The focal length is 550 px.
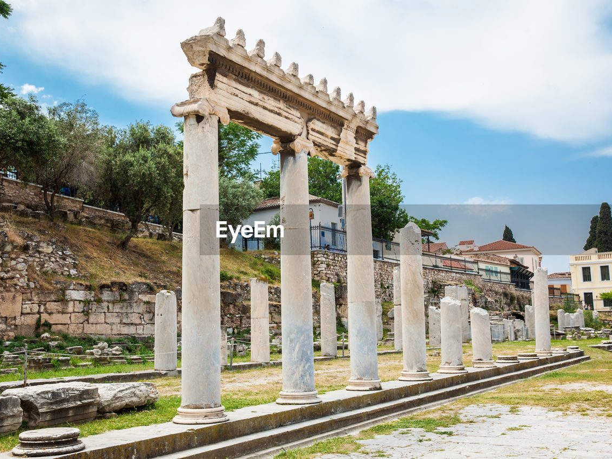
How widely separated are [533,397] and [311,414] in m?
5.26

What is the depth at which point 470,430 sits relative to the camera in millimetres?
8068

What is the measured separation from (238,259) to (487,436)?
22.8 meters

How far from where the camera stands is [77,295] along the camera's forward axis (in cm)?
1930

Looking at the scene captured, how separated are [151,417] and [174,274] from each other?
17.0 m

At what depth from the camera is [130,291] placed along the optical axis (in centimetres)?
2085

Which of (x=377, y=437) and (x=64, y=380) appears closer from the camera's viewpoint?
(x=377, y=437)

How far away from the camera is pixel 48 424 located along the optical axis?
741 cm

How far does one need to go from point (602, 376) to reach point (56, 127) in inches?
816

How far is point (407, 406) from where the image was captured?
10104mm

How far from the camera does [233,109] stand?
812 cm

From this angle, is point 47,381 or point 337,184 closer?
point 47,381

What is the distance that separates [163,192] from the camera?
81.2 feet

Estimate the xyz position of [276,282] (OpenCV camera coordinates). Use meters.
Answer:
(-1.55, 2.79, 28.71)

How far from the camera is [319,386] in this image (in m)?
12.7

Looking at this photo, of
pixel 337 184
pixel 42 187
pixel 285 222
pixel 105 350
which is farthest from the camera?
pixel 337 184

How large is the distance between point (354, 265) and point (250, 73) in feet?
13.7

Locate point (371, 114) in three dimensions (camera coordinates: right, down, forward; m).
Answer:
(1.39, -2.46, 11.69)

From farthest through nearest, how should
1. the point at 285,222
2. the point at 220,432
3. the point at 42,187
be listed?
the point at 42,187, the point at 285,222, the point at 220,432

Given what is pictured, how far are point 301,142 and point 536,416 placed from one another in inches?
236

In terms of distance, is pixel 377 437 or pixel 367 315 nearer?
pixel 377 437

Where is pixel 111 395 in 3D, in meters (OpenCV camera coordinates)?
(-3.06, 2.61, 8.60)

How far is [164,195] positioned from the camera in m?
24.8
